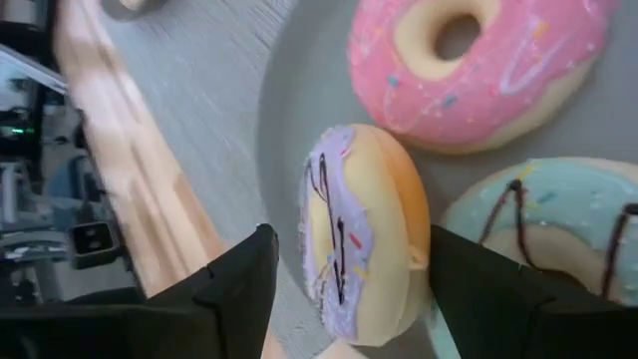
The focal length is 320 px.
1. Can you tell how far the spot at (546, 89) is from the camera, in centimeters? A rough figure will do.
Around 9 centimeters.
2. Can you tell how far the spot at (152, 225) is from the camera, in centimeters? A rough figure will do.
Around 35 centimeters.
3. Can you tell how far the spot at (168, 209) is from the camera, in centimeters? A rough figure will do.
Around 32 centimeters.
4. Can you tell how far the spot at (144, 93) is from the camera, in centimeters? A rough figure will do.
Around 34 centimeters.
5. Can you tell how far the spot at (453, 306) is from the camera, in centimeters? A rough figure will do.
Around 9 centimeters.
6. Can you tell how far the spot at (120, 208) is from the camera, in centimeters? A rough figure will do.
Around 40 centimeters.
